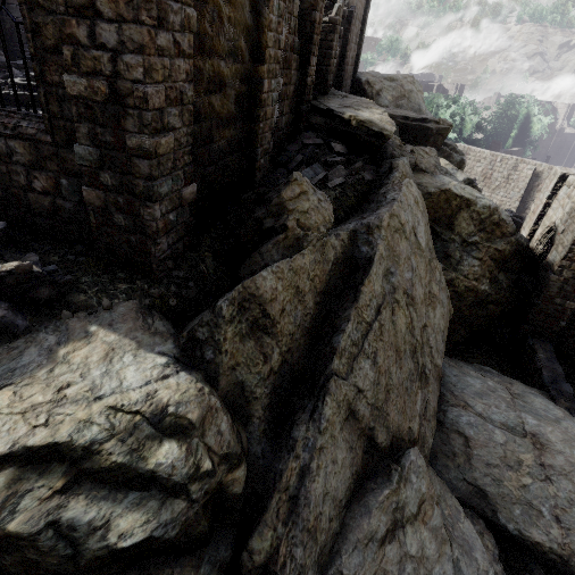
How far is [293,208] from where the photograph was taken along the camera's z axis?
289 inches

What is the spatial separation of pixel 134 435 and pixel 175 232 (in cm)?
344

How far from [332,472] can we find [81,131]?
21.8 feet

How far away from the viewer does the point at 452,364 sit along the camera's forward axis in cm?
1424

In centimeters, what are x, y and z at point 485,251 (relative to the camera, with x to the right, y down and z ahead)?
(791, -150, 1508)

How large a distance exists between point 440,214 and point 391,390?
9.07 meters

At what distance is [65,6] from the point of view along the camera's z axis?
4.24 metres

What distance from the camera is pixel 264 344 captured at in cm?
603

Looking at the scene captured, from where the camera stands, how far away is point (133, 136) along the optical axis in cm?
493

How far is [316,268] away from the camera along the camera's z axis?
7.74 meters

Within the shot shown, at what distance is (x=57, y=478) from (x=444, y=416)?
438 inches

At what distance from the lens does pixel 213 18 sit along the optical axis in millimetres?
6113

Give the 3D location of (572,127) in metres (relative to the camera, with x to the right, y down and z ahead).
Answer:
(59.96, -34.08, 78.68)

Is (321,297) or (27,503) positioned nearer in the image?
(27,503)

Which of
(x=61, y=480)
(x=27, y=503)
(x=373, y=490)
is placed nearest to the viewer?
(x=27, y=503)

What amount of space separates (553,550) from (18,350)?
12423mm

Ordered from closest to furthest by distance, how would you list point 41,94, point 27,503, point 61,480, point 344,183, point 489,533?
point 27,503
point 61,480
point 41,94
point 489,533
point 344,183

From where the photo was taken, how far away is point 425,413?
10550 mm

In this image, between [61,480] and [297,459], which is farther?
[297,459]

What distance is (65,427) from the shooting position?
3947mm

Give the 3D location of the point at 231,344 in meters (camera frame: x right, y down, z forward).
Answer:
(-0.88, 0.86, 5.59)

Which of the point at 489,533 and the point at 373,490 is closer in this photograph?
the point at 373,490

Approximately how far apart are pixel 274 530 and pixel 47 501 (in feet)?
9.32
